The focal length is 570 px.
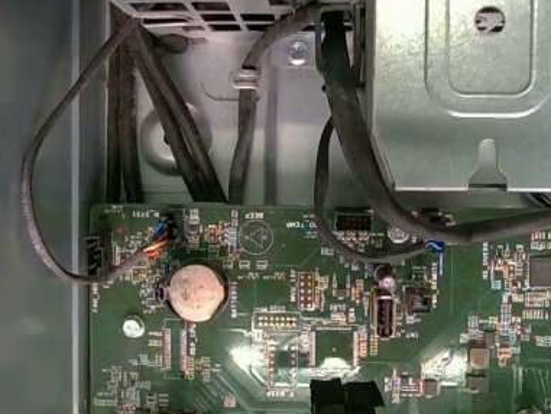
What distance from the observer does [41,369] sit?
18.5cm

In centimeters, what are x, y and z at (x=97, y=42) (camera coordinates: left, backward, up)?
(6.4, -20.6, 5.9)

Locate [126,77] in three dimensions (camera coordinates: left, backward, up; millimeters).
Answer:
(56, -218, 49)

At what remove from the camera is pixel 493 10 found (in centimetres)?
11.5

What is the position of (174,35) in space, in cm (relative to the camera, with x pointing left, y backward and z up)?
(3.7, -21.1, 6.3)

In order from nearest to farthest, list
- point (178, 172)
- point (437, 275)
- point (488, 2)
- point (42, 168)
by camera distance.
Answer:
point (488, 2)
point (42, 168)
point (437, 275)
point (178, 172)

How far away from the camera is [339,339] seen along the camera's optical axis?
0.205 metres

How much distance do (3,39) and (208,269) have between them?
9.5 centimetres

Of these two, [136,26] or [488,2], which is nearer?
[488,2]

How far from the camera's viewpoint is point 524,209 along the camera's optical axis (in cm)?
19.7

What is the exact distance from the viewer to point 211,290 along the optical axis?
7.92 inches

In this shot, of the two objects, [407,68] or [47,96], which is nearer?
[407,68]

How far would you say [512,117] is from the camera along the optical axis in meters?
0.116

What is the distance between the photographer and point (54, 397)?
194 millimetres

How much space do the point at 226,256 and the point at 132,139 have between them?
5.9 cm

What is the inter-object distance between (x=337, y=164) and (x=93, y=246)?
0.302ft

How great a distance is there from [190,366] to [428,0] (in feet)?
0.497

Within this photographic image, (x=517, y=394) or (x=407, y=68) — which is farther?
(x=517, y=394)

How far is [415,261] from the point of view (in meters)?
0.201

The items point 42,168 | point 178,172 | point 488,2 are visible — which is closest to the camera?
point 488,2

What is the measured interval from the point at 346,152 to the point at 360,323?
0.093 meters

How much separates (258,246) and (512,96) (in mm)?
112

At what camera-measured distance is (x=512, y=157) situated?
0.116 meters
